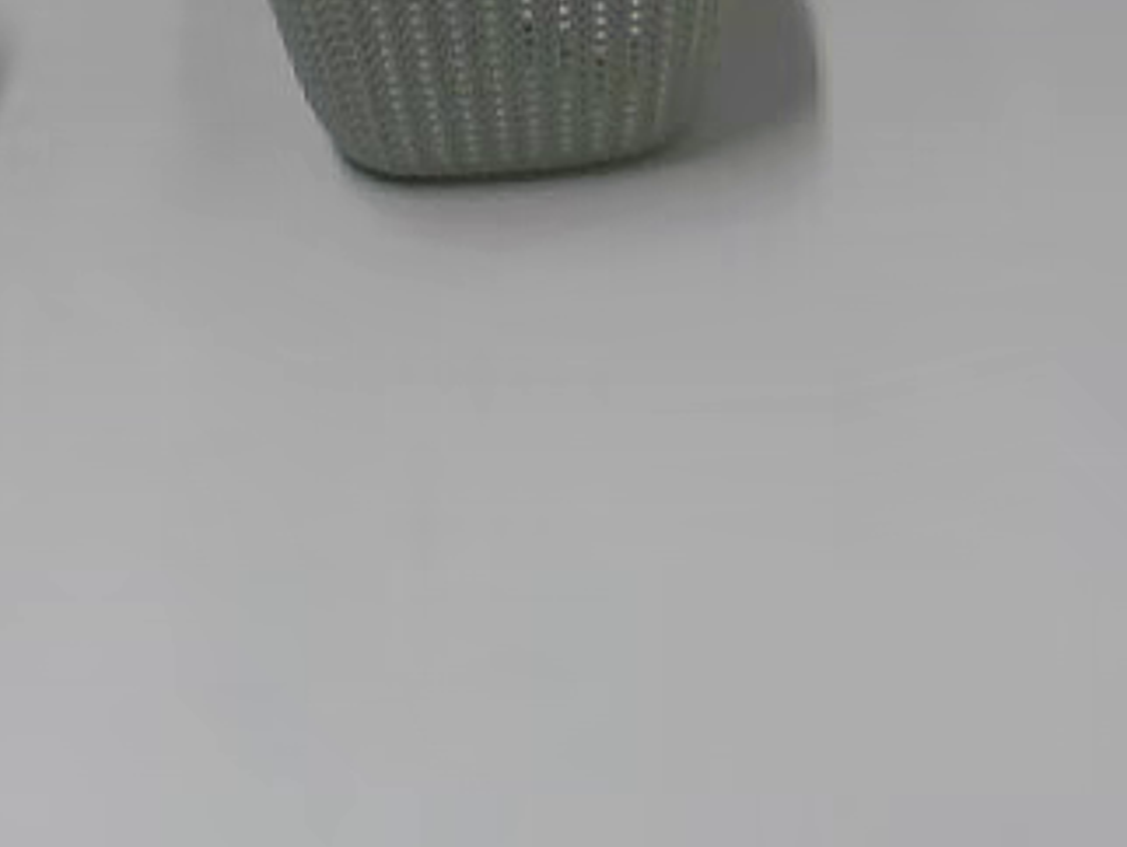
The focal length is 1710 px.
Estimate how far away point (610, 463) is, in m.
0.461
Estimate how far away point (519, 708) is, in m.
0.412
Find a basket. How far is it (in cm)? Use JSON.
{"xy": [474, 36], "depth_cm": 49.1}
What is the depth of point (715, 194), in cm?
53.1
